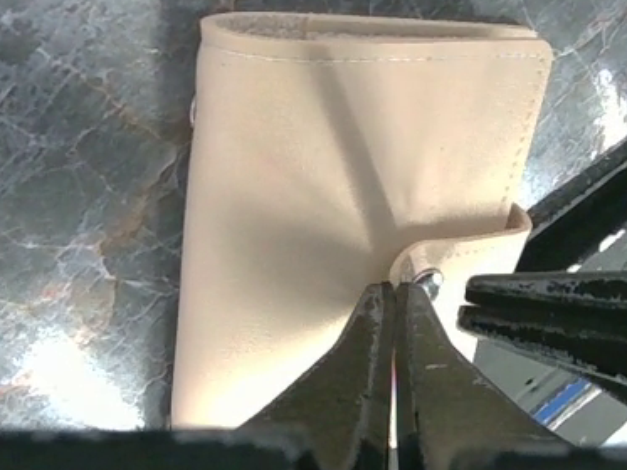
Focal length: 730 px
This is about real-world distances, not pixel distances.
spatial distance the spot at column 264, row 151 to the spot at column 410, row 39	0.03 metres
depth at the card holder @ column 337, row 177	0.14 metres
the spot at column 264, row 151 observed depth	0.13 metres
